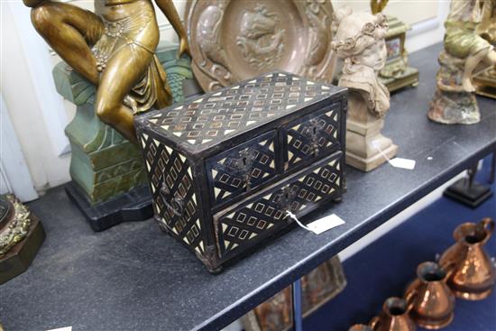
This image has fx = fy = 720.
| real length of the paper price tag near column 325, row 224 | 5 cm. |
| the chest lid longest visible dimension | 26 cm. |
| depth of the paper price tag near column 325, row 224 | 96 cm. |
